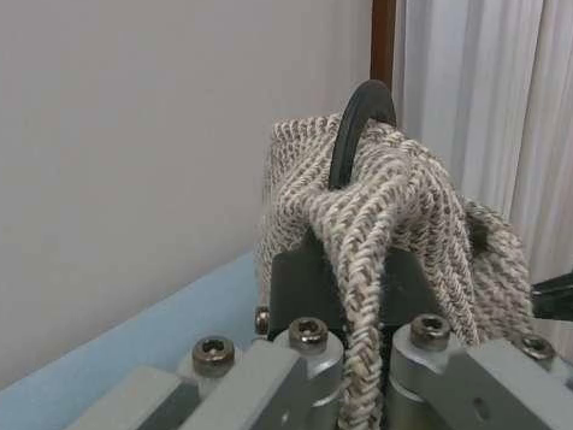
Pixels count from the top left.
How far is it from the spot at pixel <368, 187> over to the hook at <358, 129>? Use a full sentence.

A string stretched from the spot at pixel <368, 187> to the hook at <358, 129> would measure 37 millimeters.

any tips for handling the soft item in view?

go gently so it doesn't snag

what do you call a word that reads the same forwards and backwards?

a palindrome

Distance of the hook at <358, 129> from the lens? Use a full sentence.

From the viewpoint of this photo, the hook at <358, 129> is 203 millimeters away.

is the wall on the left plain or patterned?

plain

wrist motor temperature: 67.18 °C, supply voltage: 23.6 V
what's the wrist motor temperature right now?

the wrist motor temperature is 67.18 °c.

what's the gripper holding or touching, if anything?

it's touching a beige and grey knitted cloth.

